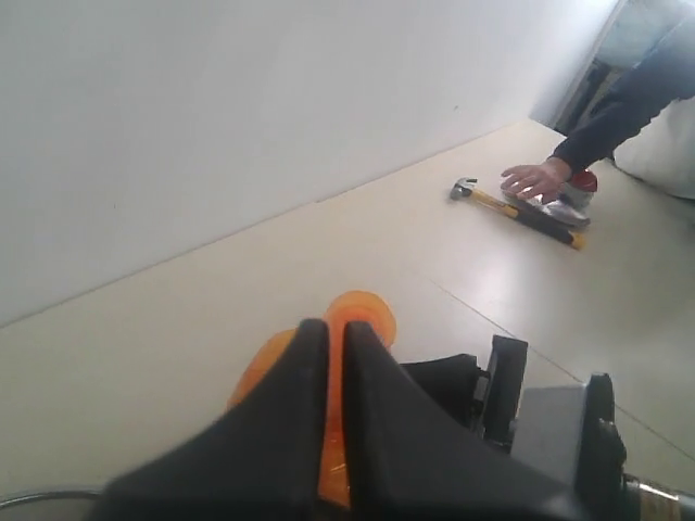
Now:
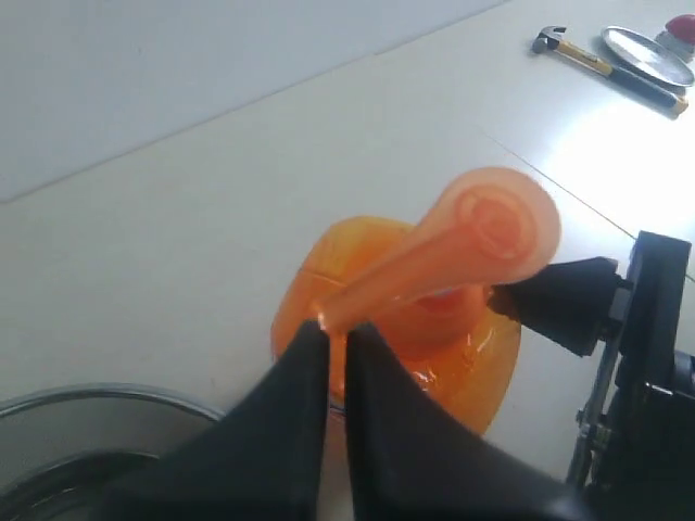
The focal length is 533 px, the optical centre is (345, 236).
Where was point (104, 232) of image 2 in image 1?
[69, 360]
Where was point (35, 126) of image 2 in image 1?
[18, 267]
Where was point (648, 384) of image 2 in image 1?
[488, 439]
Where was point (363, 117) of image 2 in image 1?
[306, 254]
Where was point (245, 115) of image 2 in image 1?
[202, 254]
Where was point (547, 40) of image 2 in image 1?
[462, 189]
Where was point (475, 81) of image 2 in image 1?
[402, 223]
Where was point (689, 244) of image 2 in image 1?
[526, 344]
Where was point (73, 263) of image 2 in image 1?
[39, 388]
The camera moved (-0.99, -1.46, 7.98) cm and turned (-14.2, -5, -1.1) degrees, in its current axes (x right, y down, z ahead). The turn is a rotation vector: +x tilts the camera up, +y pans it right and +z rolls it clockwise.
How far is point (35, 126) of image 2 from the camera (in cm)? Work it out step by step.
Same point in image 1: (18, 267)
Lens distortion: small
With the camera's turn undone = (18, 267) rotated by (14.2, 5, 1.1) degrees = (75, 130)
Shift in x = 75 - 35 = 40 px
Pixels from centre = 75 - 345 = -270 px
Depth = (focal length * move right - pixels from centre * move ahead) / shift = (533 * (-0.99) - (-270) * 7.98) / 40 = (-527.67 - (-2154.6)) / 40 = 1626.93 / 40 = 40.7 cm
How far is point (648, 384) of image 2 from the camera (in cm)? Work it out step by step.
Same point in image 1: (488, 439)
Lens distortion: small
With the camera's turn undone = (488, 439) rotated by (14.2, 5, 1.1) degrees = (526, 304)
Shift in x = 526 - 648 = -122 px
Pixels from centre = 526 - 345 = 181 px
Depth = (focal length * move right - pixels from centre * move ahead) / shift = (533 * (-0.99) - 181 * 7.98) / (-122) = (-527.67 - 1444.38) / (-122) = -1972.05 / (-122) = 16.2 cm
